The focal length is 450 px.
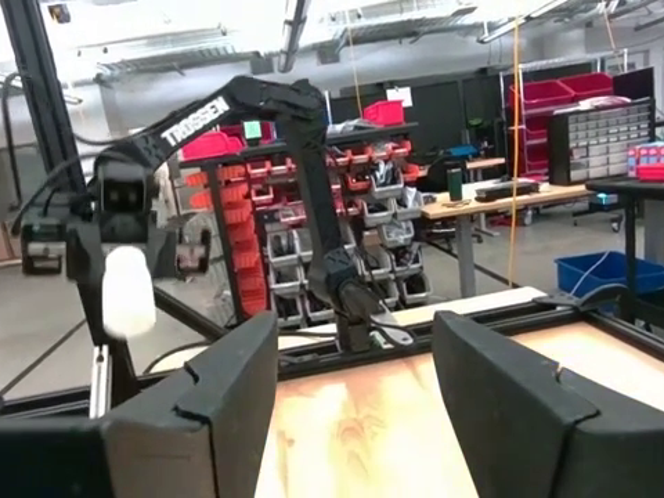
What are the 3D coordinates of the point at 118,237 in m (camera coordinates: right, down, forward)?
(-0.222, -0.012, 0.452)

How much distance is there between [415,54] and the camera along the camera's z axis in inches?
200.24

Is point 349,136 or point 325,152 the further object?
point 349,136

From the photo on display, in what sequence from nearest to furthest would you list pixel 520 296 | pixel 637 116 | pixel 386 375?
pixel 386 375 < pixel 520 296 < pixel 637 116

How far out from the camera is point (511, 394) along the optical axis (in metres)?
0.072

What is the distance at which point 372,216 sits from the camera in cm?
222.0

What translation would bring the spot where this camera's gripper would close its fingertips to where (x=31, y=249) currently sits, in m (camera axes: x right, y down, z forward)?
(-0.296, -0.018, 0.306)

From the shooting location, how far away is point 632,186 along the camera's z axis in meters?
1.877

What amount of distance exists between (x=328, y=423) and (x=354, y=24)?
16.309 ft

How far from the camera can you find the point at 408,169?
91.43 inches

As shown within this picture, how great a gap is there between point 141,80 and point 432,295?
4.117 meters

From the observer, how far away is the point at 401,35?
5080 millimetres

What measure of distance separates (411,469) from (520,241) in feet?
13.284

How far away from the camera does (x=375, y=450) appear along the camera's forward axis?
49.3 centimetres

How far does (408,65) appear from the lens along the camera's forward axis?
5.091m

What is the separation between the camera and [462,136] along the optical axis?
4699 mm

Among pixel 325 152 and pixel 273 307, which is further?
pixel 273 307

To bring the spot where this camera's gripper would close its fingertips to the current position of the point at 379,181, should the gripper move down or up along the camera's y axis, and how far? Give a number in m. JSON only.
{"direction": "up", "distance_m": 0.350}

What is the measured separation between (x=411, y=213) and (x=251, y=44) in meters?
3.561

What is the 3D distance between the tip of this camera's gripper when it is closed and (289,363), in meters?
0.591

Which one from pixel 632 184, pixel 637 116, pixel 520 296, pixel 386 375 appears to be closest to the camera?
pixel 386 375

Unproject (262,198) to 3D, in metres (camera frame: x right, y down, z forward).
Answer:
(-0.386, -0.276, 2.442)

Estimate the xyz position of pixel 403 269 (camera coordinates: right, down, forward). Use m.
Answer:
(0.367, 0.105, 2.352)

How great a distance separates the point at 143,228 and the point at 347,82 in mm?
4955

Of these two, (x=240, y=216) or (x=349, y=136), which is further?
(x=240, y=216)

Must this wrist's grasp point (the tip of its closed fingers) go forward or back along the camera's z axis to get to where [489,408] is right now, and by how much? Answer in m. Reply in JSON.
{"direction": "back", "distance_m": 0.031}

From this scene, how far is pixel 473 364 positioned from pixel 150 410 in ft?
0.186
